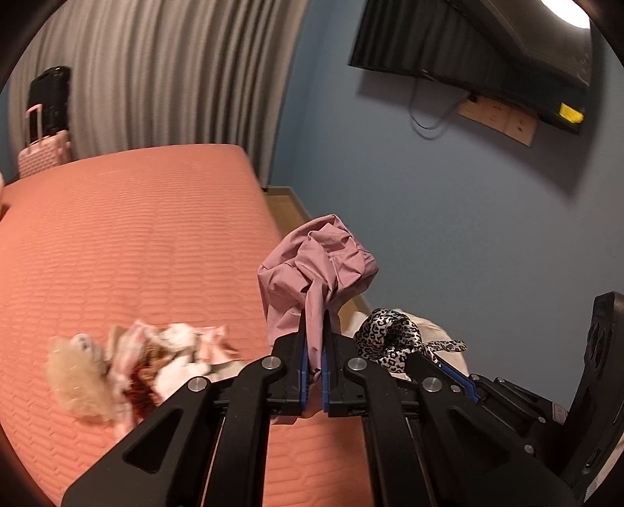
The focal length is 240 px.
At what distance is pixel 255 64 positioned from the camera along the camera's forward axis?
1.125 metres

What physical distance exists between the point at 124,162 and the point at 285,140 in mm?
1116

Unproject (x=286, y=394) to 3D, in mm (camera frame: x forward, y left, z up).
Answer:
(65, 9, -43)

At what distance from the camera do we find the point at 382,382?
0.221ft

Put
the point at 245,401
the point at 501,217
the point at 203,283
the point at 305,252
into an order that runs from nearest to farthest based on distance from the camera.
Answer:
the point at 245,401
the point at 305,252
the point at 203,283
the point at 501,217

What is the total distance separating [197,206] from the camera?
1.909 feet

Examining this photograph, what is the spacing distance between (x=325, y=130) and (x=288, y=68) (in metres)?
0.570

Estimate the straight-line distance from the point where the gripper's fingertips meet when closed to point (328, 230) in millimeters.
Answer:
49

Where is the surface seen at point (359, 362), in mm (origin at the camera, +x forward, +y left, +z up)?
(78, -16, -38)

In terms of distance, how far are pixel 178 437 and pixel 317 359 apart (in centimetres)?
5.7

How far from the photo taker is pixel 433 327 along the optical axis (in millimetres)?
423

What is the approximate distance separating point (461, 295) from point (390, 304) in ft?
1.101

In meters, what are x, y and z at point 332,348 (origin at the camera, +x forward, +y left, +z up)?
(0.085, -0.006, -0.035)

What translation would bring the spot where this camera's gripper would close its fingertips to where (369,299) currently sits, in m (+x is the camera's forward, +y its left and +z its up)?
(0.913, -0.242, -0.163)

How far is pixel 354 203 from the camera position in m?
1.082

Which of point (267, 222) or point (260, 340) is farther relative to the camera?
point (267, 222)

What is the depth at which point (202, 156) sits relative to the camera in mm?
888

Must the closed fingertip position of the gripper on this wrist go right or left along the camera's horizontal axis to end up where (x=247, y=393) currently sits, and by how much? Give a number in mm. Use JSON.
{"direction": "left", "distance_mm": 20}

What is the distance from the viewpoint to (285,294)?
0.115 meters

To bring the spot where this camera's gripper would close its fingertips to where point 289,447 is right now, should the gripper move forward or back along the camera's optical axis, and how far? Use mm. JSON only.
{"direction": "forward", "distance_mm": 96}

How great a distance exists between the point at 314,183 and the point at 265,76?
0.814 meters

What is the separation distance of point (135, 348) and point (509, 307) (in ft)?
2.609

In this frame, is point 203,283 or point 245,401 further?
point 203,283

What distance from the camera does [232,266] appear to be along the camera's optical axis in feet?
1.460

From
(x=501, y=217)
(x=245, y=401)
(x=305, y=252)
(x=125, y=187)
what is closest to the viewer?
(x=245, y=401)

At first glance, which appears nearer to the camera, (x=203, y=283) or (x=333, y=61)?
(x=203, y=283)

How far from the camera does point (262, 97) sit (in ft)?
4.332
